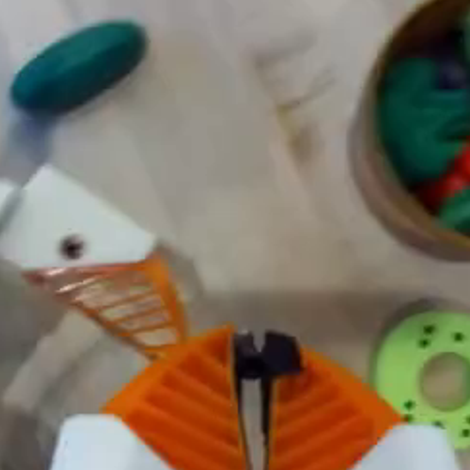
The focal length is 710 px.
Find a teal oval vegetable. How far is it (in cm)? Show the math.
Pixel: (80, 66)
Endpoints: (14, 99), (144, 35)
Span in the image = sqrt((144 - 14)^2 + (99 - 35)^2) = 145 px
Real span ≈ 8.7 cm
Depth = focal length * real span / span in the image = 710 * 8.7 / 145 = 42.6 cm
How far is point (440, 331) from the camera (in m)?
0.435
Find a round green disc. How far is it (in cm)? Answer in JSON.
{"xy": [434, 335], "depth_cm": 43.5}
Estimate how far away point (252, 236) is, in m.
0.449
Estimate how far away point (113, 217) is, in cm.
27.4
